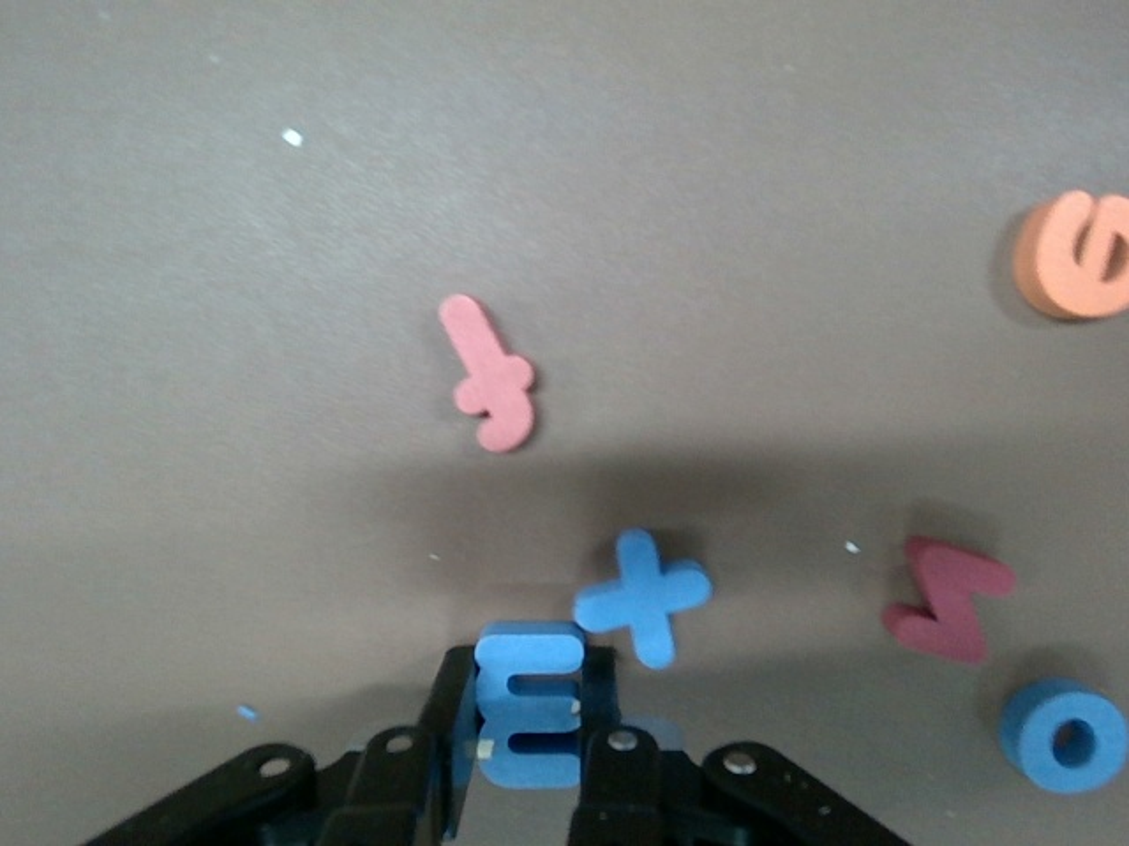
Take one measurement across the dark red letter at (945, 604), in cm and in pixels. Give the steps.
True size ≈ 2.5 cm
Opposite edges: (929, 655), (964, 550)
Size in pixels = √((964 − 929)² + (655 − 550)²) = 111 px
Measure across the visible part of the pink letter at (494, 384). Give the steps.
True size ≈ 3.2 cm
Opposite edges: (479, 302), (506, 451)
Size in pixels = √((506 − 479)² + (451 − 302)²) = 151 px
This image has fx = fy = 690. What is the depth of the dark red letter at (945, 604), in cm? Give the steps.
Depth = focal length × true size / size in pixels = 690 × 2.5 / 111 = 15.5 cm
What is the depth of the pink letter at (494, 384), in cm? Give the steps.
Depth = focal length × true size / size in pixels = 690 × 3.2 / 151 = 14.6 cm
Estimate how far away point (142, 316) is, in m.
0.149
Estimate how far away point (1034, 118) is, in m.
0.144
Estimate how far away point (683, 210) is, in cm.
14.6
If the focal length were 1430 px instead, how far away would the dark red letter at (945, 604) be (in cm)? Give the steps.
Depth = focal length × true size / size in pixels = 1430 × 2.5 / 111 = 32.2 cm
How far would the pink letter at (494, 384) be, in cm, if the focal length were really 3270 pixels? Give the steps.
Depth = focal length × true size / size in pixels = 3270 × 3.2 / 151 = 69.3 cm
